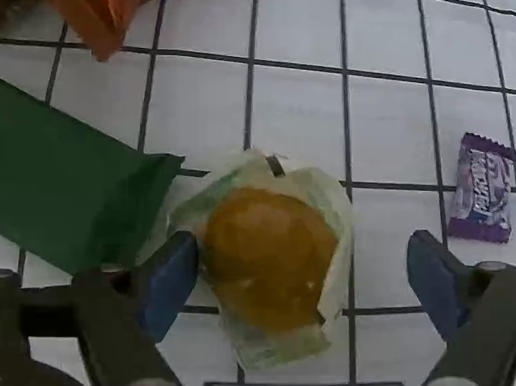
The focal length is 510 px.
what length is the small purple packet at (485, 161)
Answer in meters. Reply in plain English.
Roughly 0.039 m at its longest.
